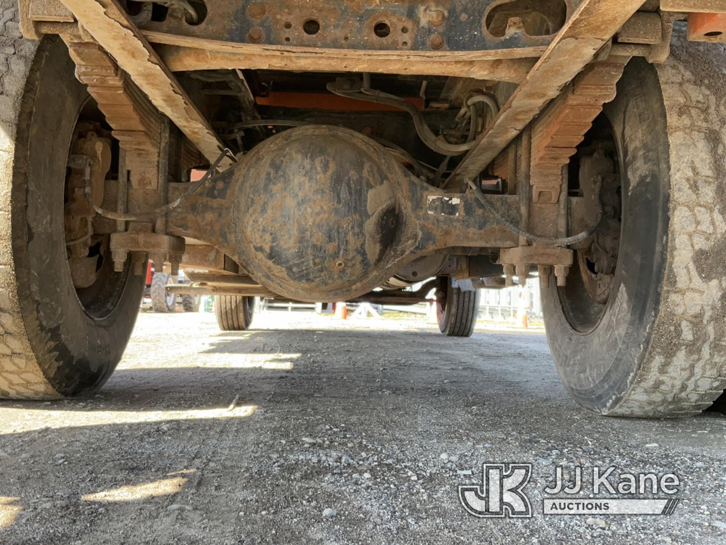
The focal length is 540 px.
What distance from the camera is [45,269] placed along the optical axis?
2.00 meters

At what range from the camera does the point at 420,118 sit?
2422 millimetres

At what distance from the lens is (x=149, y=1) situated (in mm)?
1436

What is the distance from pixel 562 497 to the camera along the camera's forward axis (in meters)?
1.44

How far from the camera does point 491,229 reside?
89.7 inches

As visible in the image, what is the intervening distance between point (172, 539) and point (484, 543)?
0.67 meters

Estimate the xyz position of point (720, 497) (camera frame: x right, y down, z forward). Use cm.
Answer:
(95, 60, 144)

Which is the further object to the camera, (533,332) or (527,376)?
(533,332)

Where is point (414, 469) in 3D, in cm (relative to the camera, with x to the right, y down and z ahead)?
(15, 59, 162)

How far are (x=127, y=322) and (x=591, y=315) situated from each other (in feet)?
7.40

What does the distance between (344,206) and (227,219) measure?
0.52 metres

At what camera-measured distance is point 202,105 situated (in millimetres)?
2330

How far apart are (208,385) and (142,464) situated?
51.9 inches

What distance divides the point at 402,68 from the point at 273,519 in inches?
50.9

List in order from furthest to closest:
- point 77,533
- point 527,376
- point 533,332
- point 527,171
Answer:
point 533,332, point 527,376, point 527,171, point 77,533

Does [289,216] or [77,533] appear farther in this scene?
[289,216]

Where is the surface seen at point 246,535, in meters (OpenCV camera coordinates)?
(-0.26, 0.58, 1.19)

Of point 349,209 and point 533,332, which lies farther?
point 533,332

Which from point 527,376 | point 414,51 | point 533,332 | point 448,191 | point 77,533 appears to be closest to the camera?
point 77,533

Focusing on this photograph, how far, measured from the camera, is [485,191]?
320cm

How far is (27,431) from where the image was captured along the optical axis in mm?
1896

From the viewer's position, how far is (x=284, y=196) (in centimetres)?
203

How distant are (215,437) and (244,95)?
141 cm
